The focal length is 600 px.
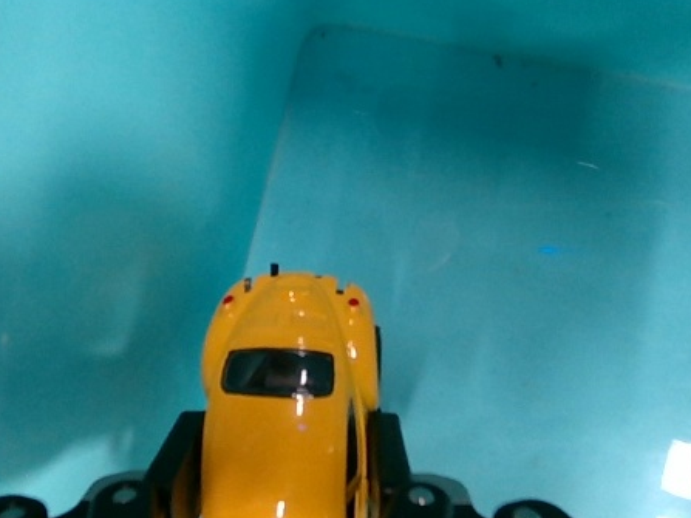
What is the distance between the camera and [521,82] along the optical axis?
0.170 m

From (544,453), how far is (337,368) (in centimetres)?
7.7

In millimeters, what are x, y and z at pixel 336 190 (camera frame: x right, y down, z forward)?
(-3, -22, 190)

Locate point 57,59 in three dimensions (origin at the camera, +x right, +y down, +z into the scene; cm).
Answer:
(-6.1, -4.2, 12.2)

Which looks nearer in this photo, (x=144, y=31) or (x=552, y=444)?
(x=144, y=31)

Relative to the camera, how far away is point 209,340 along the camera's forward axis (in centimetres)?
14.5

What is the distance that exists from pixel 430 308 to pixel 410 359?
0.056 ft

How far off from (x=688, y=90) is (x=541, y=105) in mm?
37

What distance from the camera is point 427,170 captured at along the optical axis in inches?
7.08

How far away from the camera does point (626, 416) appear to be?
0.545 feet

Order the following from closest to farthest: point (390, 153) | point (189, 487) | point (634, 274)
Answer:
point (189, 487)
point (634, 274)
point (390, 153)

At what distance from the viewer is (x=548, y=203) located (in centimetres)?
16.9

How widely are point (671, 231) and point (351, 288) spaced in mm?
86

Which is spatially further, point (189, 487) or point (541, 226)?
point (541, 226)

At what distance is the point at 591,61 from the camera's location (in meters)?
0.163

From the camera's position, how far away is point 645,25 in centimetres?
15.0

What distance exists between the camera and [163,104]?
154 mm

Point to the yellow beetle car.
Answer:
(285, 452)
